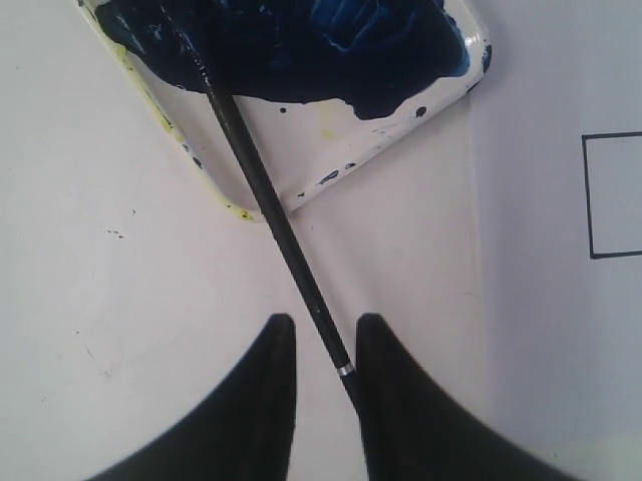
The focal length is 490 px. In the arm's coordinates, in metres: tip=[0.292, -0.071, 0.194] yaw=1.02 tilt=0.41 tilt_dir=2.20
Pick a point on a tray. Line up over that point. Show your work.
Tray: at (313, 140)
Where the gripper would land: (274, 276)
Gap right in the picture ~ 0.022 m
Gap up in the picture ~ 0.082 m
Picture right, in the arm's axes = (cos(yaw), sin(yaw)) = (cos(1.02), sin(1.02)) = (0.523, 0.852)
Picture up, in the arm's axes = (-sin(yaw), cos(yaw)) = (-0.852, 0.523)
Move = gap right * picture right + gap up * picture up = 0.022 * (0.523, 0.852) + 0.082 * (-0.852, 0.523) = (-0.058, 0.062) m
New position = tip + move = (0.292, -0.071) + (-0.058, 0.062) = (0.234, -0.009) m
Distance to move = sqrt((-0.058)**2 + 0.062**2) = 0.085 m
Lined up before moving (within 0.02 m)? 0.085 >= 0.02, so no
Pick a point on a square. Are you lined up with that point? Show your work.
Square: at (612, 154)
Where the gripper would land: (274, 276)
Gap right in the picture ~ 0.218 m
Gap up in the picture ~ 0.077 m
Picture right, in the arm's axes = (cos(yaw), sin(yaw)) = (cos(1.02), sin(1.02)) = (0.523, 0.852)
Picture up, in the arm's axes = (-sin(yaw), cos(yaw)) = (-0.852, 0.523)
Move = gap right * picture right + gap up * picture up = 0.218 * (0.523, 0.852) + 0.077 * (-0.852, 0.523) = (0.048, 0.226) m
New position = tip + move = (0.292, -0.071) + (0.048, 0.226) = (0.340, 0.155) m
Distance to move = sqrt(0.048**2 + 0.226**2) = 0.231 m
Lined up (within 0.02 m)? 0.231 >= 0.02, so no
